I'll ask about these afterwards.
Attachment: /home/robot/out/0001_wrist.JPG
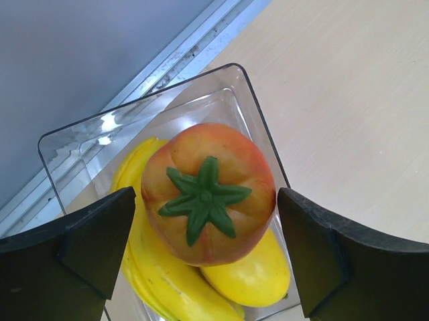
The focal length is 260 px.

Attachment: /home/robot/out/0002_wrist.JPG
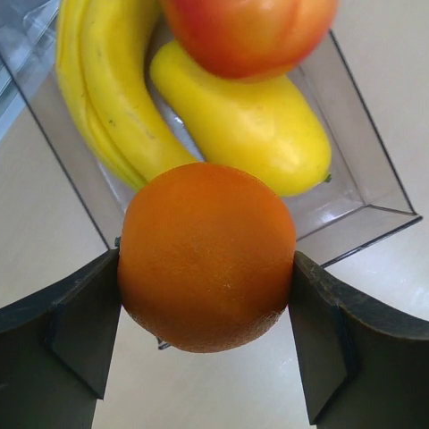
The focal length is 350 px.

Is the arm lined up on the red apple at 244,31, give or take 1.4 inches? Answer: no
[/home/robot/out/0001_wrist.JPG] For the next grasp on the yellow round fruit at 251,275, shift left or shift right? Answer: right
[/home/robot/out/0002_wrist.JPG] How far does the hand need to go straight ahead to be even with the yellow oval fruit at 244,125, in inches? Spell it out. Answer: three inches
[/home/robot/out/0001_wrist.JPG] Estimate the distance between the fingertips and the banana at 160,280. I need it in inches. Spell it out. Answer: three inches
